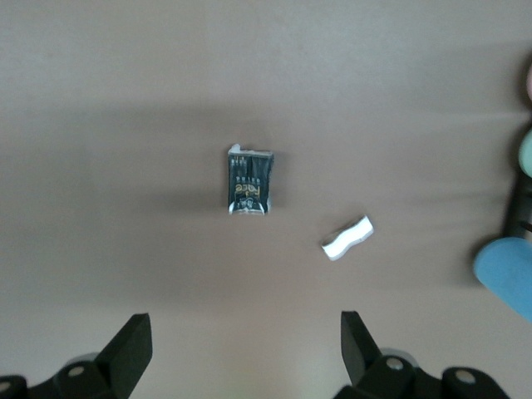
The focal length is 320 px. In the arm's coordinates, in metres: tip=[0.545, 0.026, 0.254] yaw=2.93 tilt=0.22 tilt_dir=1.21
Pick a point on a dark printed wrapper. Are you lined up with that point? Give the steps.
Dark printed wrapper: pixel (250, 166)
Spot straight below the gripper: (262, 188)
Gap right in the image ≈ -0.014 m
Gap up in the image ≈ 0.026 m
Image right, in the arm's axes = (cos(yaw), sin(yaw)) = (cos(2.93), sin(2.93)) = (-0.978, 0.210)
Image up, in the arm's axes = (-sin(yaw), cos(yaw)) = (-0.210, -0.978)
Move = gap right · image right + gap up · image up = -0.014 · (-0.978, 0.210) + 0.026 · (-0.210, -0.978) = (0.008, -0.028) m
Goal = tip + move = (0.545, 0.026) + (0.008, -0.028) = (0.553, -0.002) m
Distance to move = √(0.008² + (-0.028)²) = 0.029 m
Lined up (within 0.02 m)? 0.029 ≥ 0.02, so no
